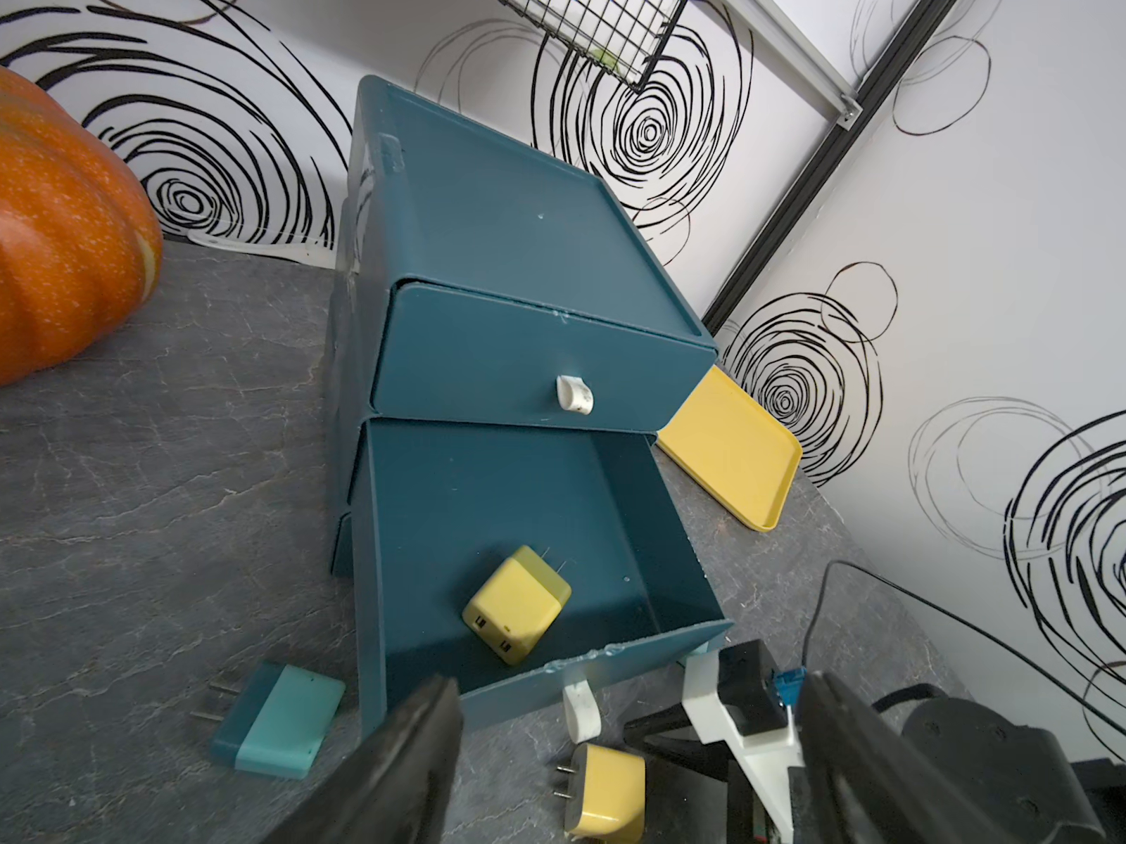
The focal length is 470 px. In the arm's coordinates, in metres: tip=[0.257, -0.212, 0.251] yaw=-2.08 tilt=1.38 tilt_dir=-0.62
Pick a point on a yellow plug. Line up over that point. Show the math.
Yellow plug: pixel (513, 610)
Spot straight below the gripper: below the image
Error right in the image ≈ 0.011 m
Error up in the image ≈ 0.095 m
Image right, in the arm's axes = (cos(yaw), sin(yaw)) = (cos(-2.08), sin(-2.08)) = (-0.487, -0.873)
Image up, in the arm's axes = (-sin(yaw), cos(yaw)) = (0.873, -0.487)
Move = error right × image right + error up × image up = 0.011 × (-0.487, -0.873) + 0.095 × (0.873, -0.487) = (0.078, -0.056) m
Goal = tip + move = (0.257, -0.212) + (0.078, -0.056) = (0.335, -0.268) m
Length of the move = √(0.078² + (-0.056)²) = 0.096 m
Lined up to begin with (within 0.02 m)? 0.096 ≥ 0.02, so no
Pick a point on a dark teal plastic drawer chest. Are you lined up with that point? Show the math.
Dark teal plastic drawer chest: pixel (503, 285)
Spot straight below the gripper: below the image
Error right in the image ≈ -0.054 m
Error up in the image ≈ 0.165 m
Image right, in the arm's axes = (cos(yaw), sin(yaw)) = (cos(-2.08), sin(-2.08)) = (-0.487, -0.873)
Image up, in the arm's axes = (-sin(yaw), cos(yaw)) = (0.873, -0.487)
Move = error right × image right + error up × image up = -0.054 × (-0.487, -0.873) + 0.165 × (0.873, -0.487) = (0.170, -0.033) m
Goal = tip + move = (0.257, -0.212) + (0.170, -0.033) = (0.427, -0.245) m
Length of the move = √(0.170² + (-0.033)²) = 0.173 m
Lined up (within 0.02 m)? 0.173 ≥ 0.02, so no
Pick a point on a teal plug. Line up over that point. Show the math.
Teal plug: pixel (274, 728)
Spot straight below the gripper: below the image
Error right in the image ≈ -0.075 m
Error up in the image ≈ 0.050 m
Image right, in the arm's axes = (cos(yaw), sin(yaw)) = (cos(-2.08), sin(-2.08)) = (-0.487, -0.873)
Image up, in the arm's axes = (-sin(yaw), cos(yaw)) = (0.873, -0.487)
Move = error right × image right + error up × image up = -0.075 × (-0.487, -0.873) + 0.050 × (0.873, -0.487) = (0.080, 0.041) m
Goal = tip + move = (0.257, -0.212) + (0.080, 0.041) = (0.337, -0.171) m
Length of the move = √(0.080² + 0.041²) = 0.090 m
Lined up to begin with (within 0.02 m)? 0.090 ≥ 0.02, so no
